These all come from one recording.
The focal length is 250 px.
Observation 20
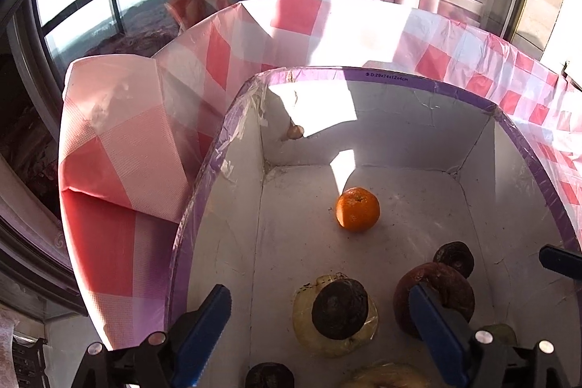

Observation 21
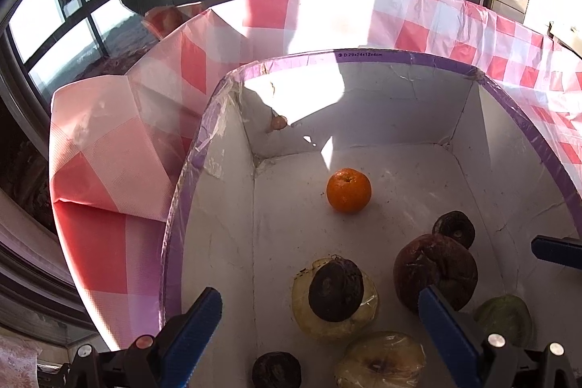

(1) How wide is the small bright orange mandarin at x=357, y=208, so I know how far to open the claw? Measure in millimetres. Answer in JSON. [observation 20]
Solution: {"result_mm": 42}
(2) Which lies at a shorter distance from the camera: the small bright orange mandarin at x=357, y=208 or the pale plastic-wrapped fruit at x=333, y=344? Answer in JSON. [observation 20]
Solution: {"result": "pale plastic-wrapped fruit"}
